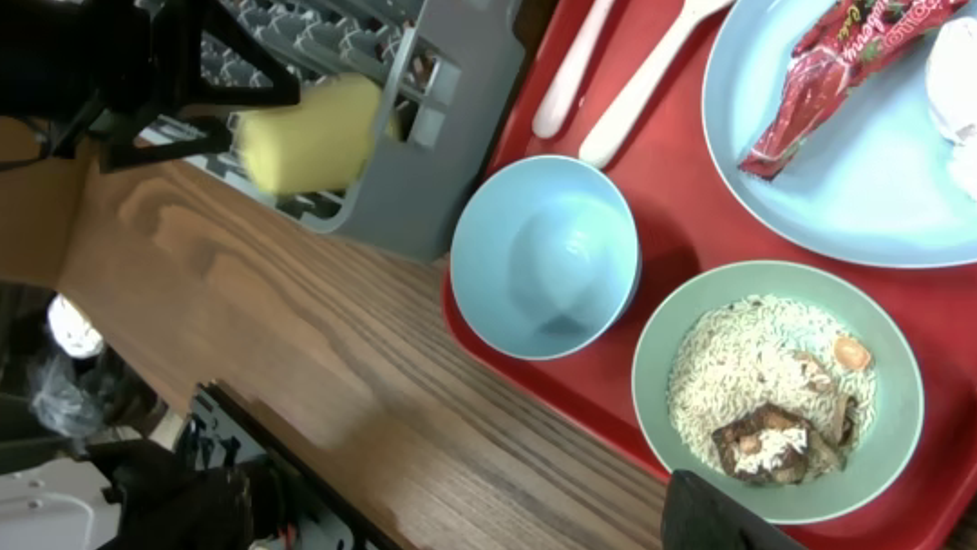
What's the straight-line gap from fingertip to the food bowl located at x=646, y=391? Looks like 23.5 centimeters.
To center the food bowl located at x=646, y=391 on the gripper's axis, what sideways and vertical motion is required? Move 9.9 centimeters right and 10.9 centimeters down.
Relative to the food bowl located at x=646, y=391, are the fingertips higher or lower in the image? In the image, the fingertips appear lower than the food bowl located at x=646, y=391.
